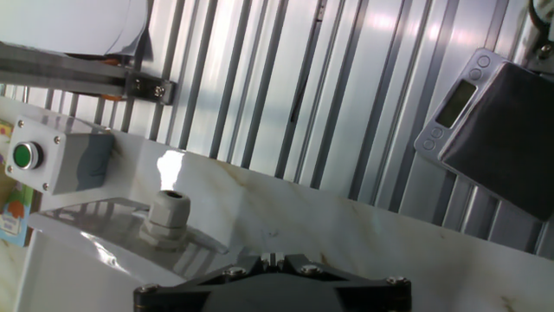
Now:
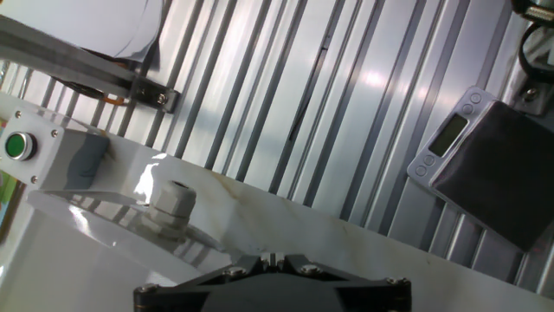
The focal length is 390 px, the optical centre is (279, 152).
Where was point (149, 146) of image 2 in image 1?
[153, 139]
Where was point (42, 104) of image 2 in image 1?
[46, 106]
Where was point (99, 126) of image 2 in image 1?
[103, 123]
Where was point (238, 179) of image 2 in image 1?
[244, 164]
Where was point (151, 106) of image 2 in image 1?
[148, 100]
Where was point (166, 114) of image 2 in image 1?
[165, 106]
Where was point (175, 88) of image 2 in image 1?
[170, 79]
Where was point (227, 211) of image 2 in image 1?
[235, 198]
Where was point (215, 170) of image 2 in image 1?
[220, 157]
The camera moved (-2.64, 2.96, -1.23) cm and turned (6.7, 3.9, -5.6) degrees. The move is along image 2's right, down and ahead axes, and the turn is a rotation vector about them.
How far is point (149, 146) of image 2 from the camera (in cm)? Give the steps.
Match in image 1: (153, 139)
Lens distortion: small
Corrected for the turn = (153, 139) rotated by (-6.7, -3.9, 5.6) degrees = (123, 171)
Shift in x = 123 - 149 = -26 px
Pixels from centre = 123 - 279 = -156 px
Depth = (focal length * move right - pixels from centre * move ahead) / shift = (390 * (-2.64) - (-156) * (-1.23)) / (-26) = (-1029.6 - 191.88) / (-26) = -1221.48 / (-26) = 47.0 cm
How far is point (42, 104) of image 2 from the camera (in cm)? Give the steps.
Match in image 1: (46, 106)
Lens distortion: small
Corrected for the turn = (46, 106) rotated by (-6.7, -3.9, 5.6) degrees = (15, 126)
Shift in x = 15 - 42 = -27 px
Pixels from centre = 15 - 279 = -264 px
Depth = (focal length * move right - pixels from centre * move ahead) / shift = (390 * (-2.64) - (-264) * (-1.23)) / (-27) = (-1029.6 - 324.72) / (-27) = -1354.32 / (-27) = 50.2 cm
